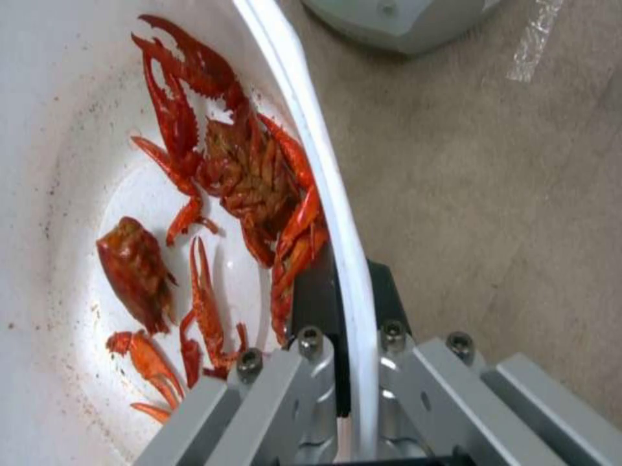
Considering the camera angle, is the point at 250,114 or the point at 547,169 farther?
the point at 547,169

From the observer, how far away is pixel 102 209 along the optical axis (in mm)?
205

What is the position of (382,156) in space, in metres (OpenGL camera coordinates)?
(0.164, 0.131, -0.723)

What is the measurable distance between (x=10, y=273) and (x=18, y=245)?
0.013 meters

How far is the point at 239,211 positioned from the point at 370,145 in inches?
23.52

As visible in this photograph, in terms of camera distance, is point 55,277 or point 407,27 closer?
point 55,277

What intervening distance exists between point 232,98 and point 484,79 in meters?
0.661

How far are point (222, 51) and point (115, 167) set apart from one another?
100mm

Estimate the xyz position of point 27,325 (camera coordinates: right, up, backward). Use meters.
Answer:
(-0.179, -0.044, -0.197)

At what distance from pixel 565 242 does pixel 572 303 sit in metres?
0.094

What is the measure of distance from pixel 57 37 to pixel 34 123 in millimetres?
44

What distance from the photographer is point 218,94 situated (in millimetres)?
166

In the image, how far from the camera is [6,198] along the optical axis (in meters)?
0.183

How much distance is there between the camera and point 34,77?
168 mm

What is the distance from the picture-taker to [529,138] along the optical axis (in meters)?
0.634

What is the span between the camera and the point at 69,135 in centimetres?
19.0

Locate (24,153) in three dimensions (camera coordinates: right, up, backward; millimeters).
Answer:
(-166, 35, -181)

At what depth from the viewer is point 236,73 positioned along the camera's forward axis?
16.0 centimetres

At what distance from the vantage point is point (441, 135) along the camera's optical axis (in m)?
0.684

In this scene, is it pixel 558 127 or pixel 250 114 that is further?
pixel 558 127

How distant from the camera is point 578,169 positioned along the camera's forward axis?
0.612m
